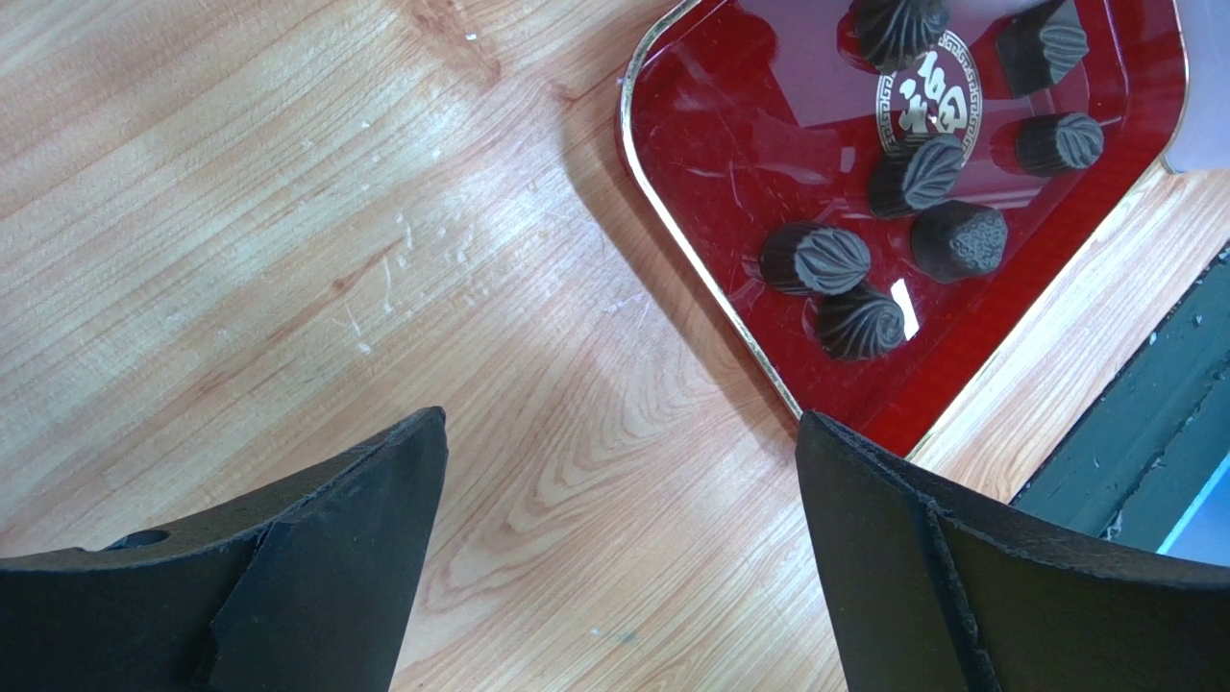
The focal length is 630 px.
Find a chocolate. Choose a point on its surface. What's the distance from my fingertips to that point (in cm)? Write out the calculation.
Where the fingertips would meet: pixel (620, 432), depth ≈ 14.9 cm
Chocolate: pixel (958, 236), depth ≈ 22.0 cm
Ahead = object depth − fingertip depth = 22.0 − 14.9 = 7.1 cm
Right of the fingertips ≈ 11.9 cm
Down from the fingertips ≈ -6.0 cm
Straight-line distance = √(ahead² + right² + down²) = √(7.1² + 11.9² + (-6.0)²) = 15.1 cm
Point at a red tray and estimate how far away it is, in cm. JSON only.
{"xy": [757, 113], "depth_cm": 19.3}
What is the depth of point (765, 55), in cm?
19.1
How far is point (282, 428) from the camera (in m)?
0.151
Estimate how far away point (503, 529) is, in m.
0.181
